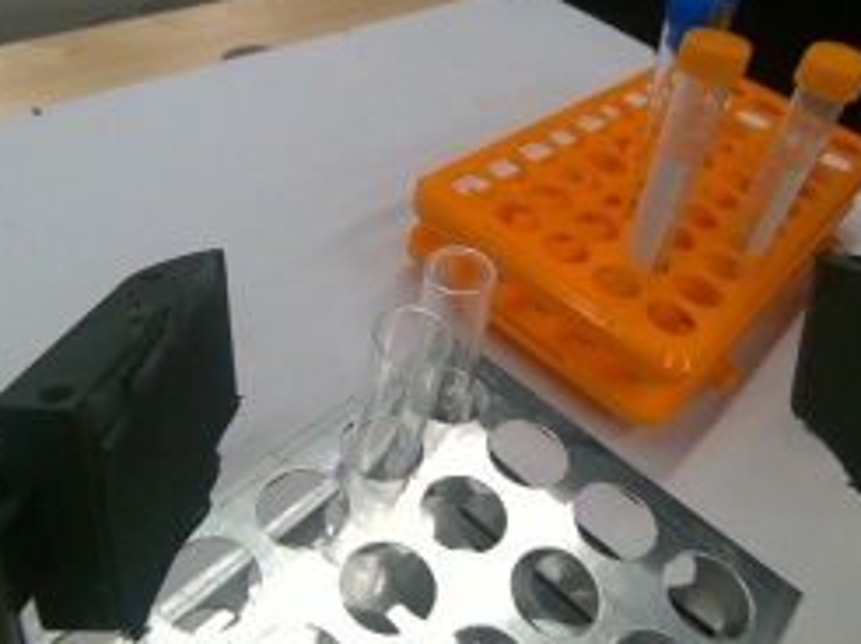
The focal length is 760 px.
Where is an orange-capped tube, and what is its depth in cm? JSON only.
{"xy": [712, 57], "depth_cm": 23.0}
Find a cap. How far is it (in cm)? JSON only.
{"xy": [831, 75], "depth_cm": 24.1}
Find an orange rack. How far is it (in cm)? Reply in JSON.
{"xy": [635, 330], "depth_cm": 25.0}
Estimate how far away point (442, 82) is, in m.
0.456
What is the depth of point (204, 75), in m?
0.410
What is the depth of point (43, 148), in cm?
33.7
